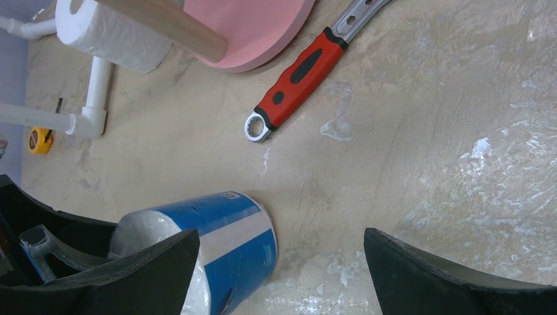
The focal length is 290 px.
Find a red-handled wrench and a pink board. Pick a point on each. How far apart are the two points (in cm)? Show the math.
Red-handled wrench: at (302, 77), depth ≈ 27.1 cm
Pink board: at (258, 24), depth ≈ 28.7 cm
Gap across the image ≈ 7.3 cm
Depth gap = 28.7 − 27.1 = 1.6 cm
Straight-line distance = √(gap across the image² + depth gap²) = √(7.3² + 1.6²) = 7.5 cm
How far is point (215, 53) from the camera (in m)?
0.300
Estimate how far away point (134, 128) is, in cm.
43.2
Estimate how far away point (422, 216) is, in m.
0.222
